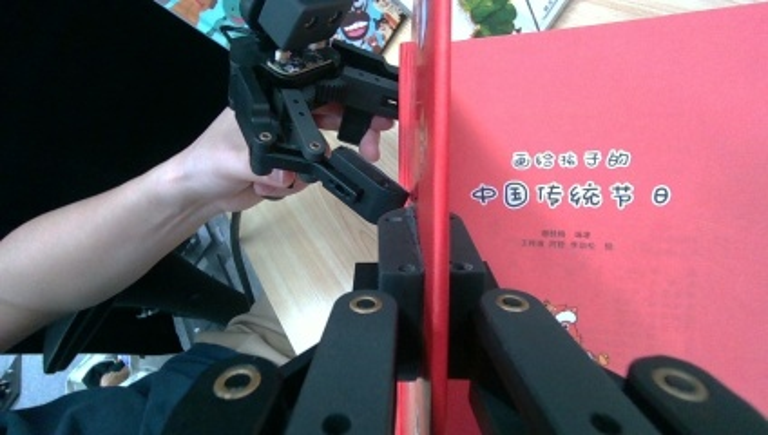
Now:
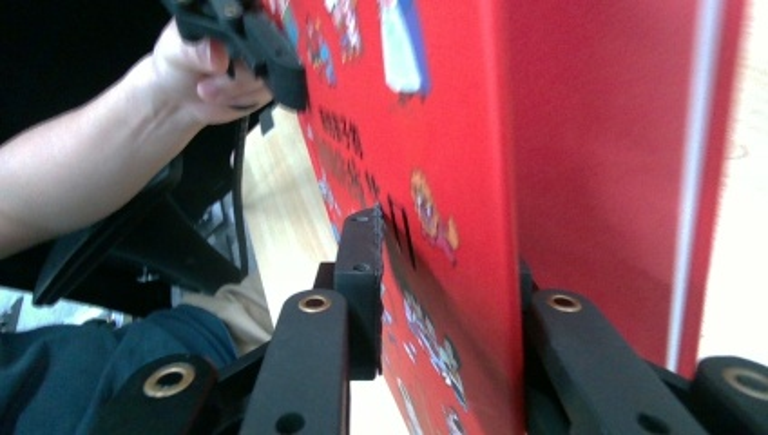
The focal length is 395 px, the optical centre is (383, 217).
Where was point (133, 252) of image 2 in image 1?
[135, 301]
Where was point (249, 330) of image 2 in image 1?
[271, 359]
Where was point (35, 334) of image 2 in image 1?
[58, 407]
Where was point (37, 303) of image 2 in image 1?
[49, 371]
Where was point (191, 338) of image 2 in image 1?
hidden
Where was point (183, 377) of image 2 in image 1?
on the gripper
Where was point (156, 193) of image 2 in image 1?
hidden
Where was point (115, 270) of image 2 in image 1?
[112, 314]
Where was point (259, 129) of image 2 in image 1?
hidden
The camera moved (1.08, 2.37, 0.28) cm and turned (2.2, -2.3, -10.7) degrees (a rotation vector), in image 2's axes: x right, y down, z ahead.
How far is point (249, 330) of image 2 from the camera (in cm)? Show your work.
Same point in image 1: (271, 359)
Lens distortion: small
Without the rotation = (271, 359) rotated by (-2.2, 2.3, 10.7) degrees = (261, 352)
Shift in y = 352 - 330 = 22 px
Pixels from centre = 352 - 217 = 135 px
Depth = (focal length * move down - pixels from centre * move ahead) / shift = (395 * 2.37 - 135 * 0.28) / 22 = (936.15 - 37.8) / 22 = 898.35 / 22 = 40.8 cm
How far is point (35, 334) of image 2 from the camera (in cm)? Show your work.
Same point in image 1: (58, 407)
Lens distortion: small
Without the rotation = (58, 407) rotated by (-2.2, 2.3, 10.7) degrees = (49, 358)
Shift in y = 358 - 334 = 24 px
Pixels from centre = 358 - 217 = 141 px
Depth = (focal length * move down - pixels from centre * move ahead) / shift = (395 * 2.37 - 141 * 0.28) / 24 = (936.15 - 39.48) / 24 = 896.67 / 24 = 37.4 cm
